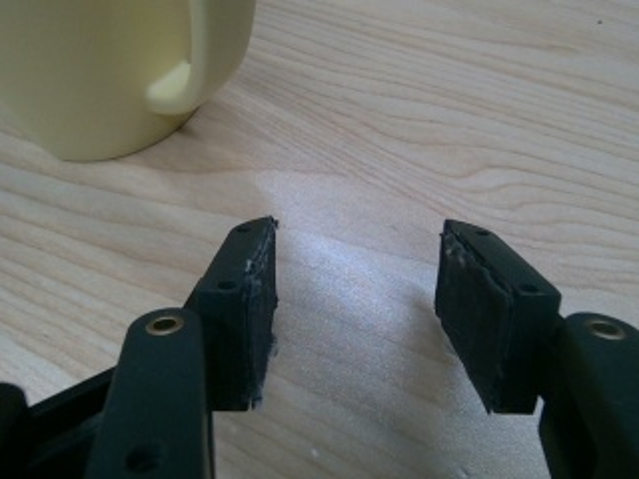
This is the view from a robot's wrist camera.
1. What's the range from the camera to the point at (54,320)?
I'd say 4.4 in.
2. which is deeper the point at (514,358) or the point at (328,350)
the point at (328,350)
3. What's the difference between how far the point at (12,212) is and how far the point at (164,348) is from the camera?
2.6 in, approximately.
4. Which is closest to the camera between the mug at pixel (88,68) and the point at (498,150)?
The mug at pixel (88,68) is the nearer one.
5. In this picture, how far from the camera is the point at (448,126)?
It's roughly 5.7 in from the lens.
6. How far apart are the point at (164,348) and the mug at pixel (88,68) in real space, point to point?
I get 3.2 in.
